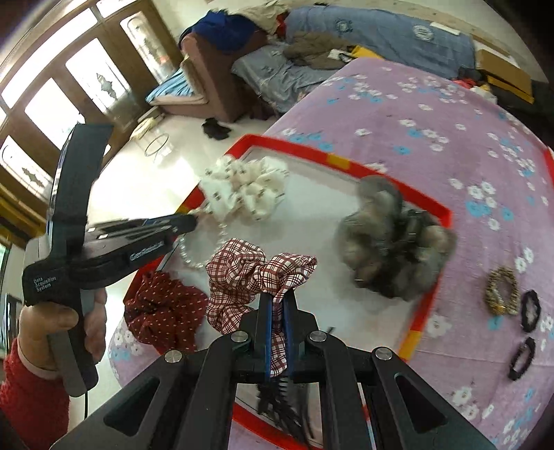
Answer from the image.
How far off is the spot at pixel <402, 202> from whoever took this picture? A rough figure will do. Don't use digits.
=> One hundred fifty-four millimetres.
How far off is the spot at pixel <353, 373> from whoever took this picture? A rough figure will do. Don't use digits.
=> Fifty-six millimetres.
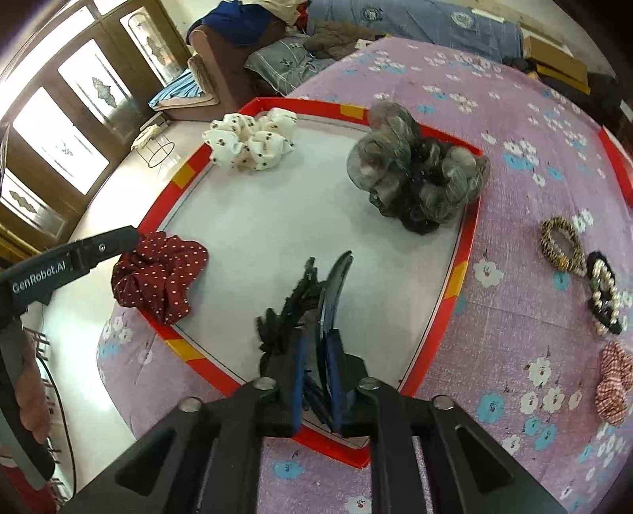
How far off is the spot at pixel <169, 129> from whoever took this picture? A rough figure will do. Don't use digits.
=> Two thousand sixty-two millimetres.
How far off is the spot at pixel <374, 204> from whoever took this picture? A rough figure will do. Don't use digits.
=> One hundred fifty-eight millimetres.
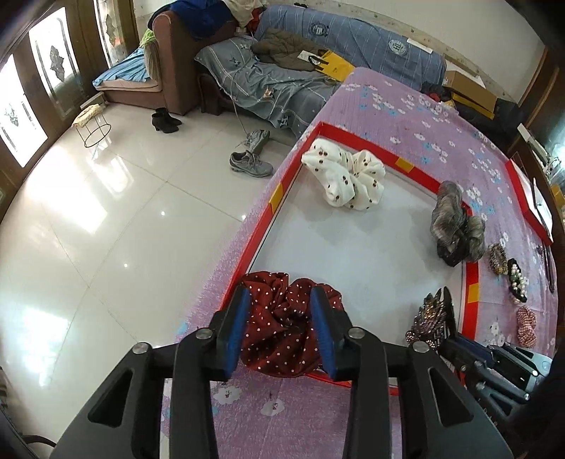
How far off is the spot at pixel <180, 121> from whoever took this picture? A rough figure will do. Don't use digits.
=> One thousand four hundred forty-one millimetres.
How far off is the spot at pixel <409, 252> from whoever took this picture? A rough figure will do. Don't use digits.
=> Two hundred twelve millimetres.
